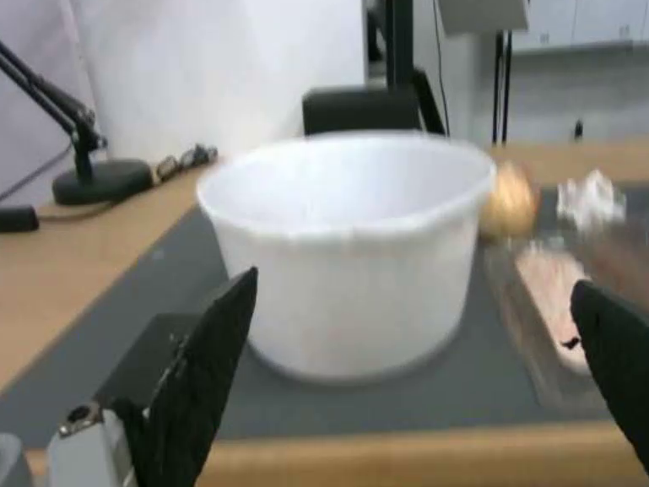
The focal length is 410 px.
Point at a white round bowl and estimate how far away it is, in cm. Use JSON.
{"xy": [357, 277], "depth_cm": 23.9}
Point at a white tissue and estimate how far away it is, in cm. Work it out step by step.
Location: (588, 202)
Edge pixels: (584, 179), (595, 225)
Apparent size = √((595 − 584)² + (225 − 179)²) = 47 px
Actual size ≈ 5.6 cm
Distance from the camera = focal length × actual size ÷ apparent size = 410 × 5.6 ÷ 47 = 48.9 cm
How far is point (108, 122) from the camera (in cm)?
80.7
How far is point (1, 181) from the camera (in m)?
0.711
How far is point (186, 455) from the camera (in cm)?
8.6
